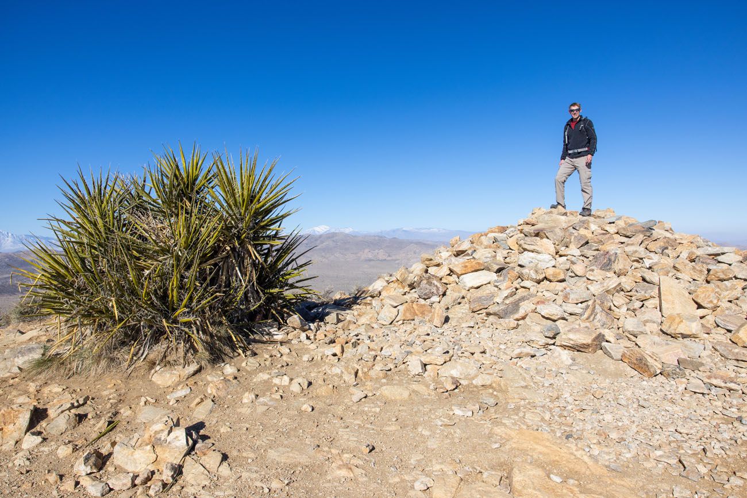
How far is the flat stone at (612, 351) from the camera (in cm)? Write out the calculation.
Edges: (601, 344), (624, 351)
Physical size ≈ 31.0 cm
Apparent size = √((624 − 601)² + (351 − 344)²) = 24 px
Focal length ≈ 410 px
Depth = focal length × physical size / apparent size = 410 × 31.0 / 24 = 529.6 cm
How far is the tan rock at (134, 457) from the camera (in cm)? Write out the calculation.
Edges: (113, 457), (156, 457)
Physical size ≈ 37.0 cm
Apparent size = 156 − 113 = 43 px
Depth = focal length × physical size / apparent size = 410 × 37.0 / 43 = 352.8 cm
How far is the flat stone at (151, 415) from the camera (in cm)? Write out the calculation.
Edges: (137, 413), (169, 413)
Physical size ≈ 34.3 cm
Apparent size = 169 − 137 = 32 px
Depth = focal length × physical size / apparent size = 410 × 34.3 / 32 = 439.5 cm
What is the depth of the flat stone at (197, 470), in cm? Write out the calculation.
Edges: (192, 458), (192, 485)
Physical size ≈ 22.5 cm
Apparent size = 485 − 458 = 27 px
Depth = focal length × physical size / apparent size = 410 × 22.5 / 27 = 341.7 cm
